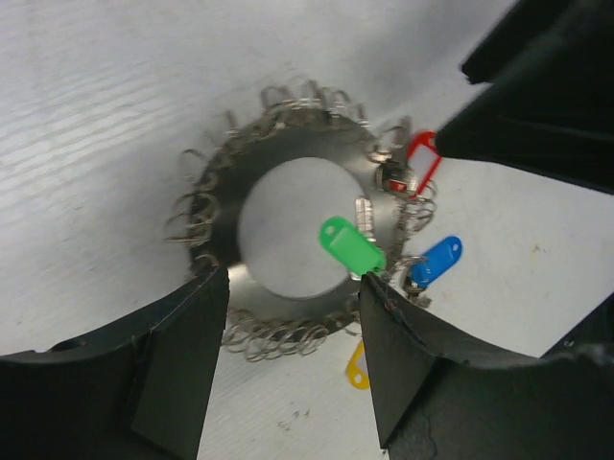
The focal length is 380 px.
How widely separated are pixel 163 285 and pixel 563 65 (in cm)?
19.5

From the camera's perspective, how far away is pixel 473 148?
0.528 ft

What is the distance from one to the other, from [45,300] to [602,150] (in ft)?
0.80

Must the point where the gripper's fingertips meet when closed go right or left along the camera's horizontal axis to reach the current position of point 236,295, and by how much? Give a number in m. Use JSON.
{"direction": "left", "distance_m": 0.034}

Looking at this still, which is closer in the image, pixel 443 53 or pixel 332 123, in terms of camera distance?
pixel 332 123

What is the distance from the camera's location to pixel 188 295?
0.360 ft

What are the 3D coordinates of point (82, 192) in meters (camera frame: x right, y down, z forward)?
(-0.104, -0.020, 0.174)

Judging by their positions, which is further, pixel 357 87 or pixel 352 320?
pixel 352 320

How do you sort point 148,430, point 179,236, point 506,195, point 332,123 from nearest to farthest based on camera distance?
point 148,430, point 179,236, point 332,123, point 506,195

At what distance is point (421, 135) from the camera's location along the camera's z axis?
24.3 cm

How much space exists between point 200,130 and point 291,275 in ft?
0.31

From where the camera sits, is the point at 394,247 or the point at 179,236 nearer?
the point at 179,236

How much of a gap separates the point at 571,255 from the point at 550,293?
40 millimetres

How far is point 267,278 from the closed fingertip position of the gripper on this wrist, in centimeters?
7.3

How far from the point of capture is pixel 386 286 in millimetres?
124

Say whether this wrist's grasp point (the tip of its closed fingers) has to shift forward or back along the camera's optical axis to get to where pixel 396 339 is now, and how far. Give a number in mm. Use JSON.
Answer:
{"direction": "back", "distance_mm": 63}

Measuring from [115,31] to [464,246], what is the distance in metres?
0.25

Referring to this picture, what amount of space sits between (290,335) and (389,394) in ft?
0.47

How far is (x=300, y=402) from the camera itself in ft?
0.80

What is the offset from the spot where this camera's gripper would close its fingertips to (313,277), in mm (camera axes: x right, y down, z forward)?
(10, 9, 83)

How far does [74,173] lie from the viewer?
0.17m

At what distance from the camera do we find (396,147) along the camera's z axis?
0.24 metres

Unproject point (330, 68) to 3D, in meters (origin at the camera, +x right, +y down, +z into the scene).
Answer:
(0.014, -0.094, 0.212)

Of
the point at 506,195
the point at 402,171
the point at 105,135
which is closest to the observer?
the point at 105,135

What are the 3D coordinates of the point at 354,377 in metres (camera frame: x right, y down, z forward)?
(0.034, 0.098, 0.259)

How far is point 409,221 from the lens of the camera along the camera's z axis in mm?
253

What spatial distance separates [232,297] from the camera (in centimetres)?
21.2
